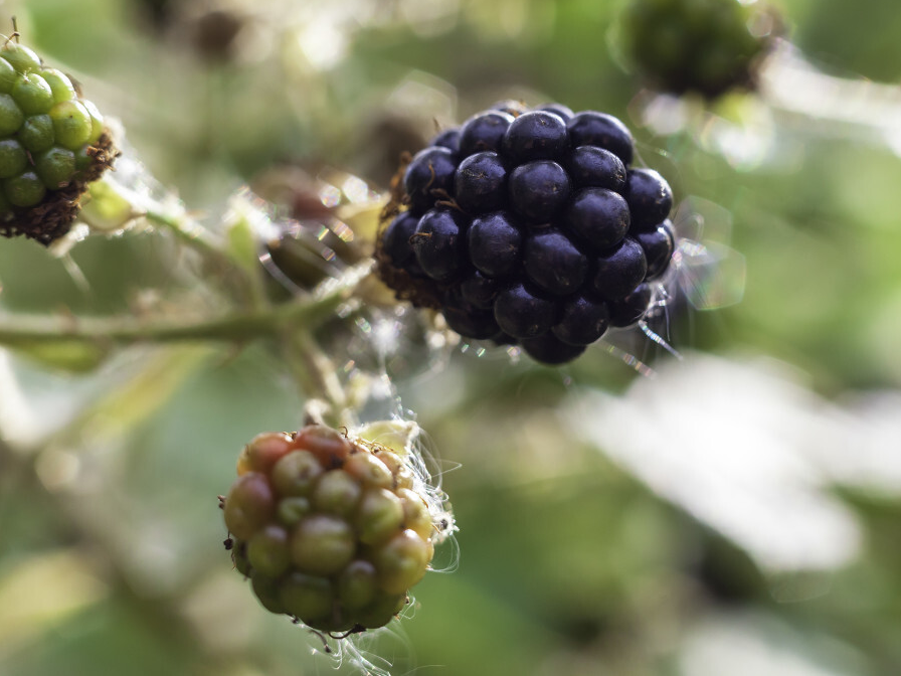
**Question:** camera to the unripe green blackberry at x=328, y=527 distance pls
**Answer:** about 10.5cm

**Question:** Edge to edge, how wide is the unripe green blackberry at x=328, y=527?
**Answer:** about 1.4cm

